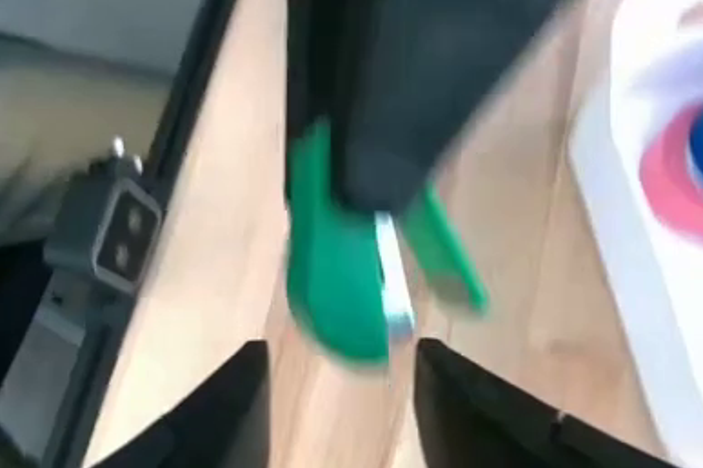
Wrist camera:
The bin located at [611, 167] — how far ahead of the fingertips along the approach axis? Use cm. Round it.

14

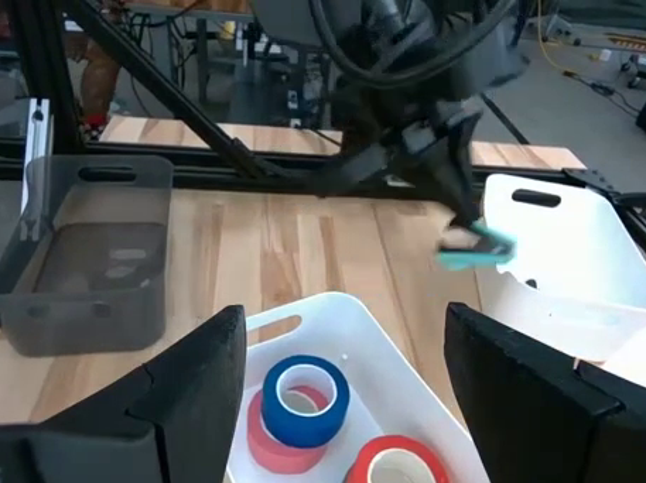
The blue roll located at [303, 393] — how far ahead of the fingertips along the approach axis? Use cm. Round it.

18

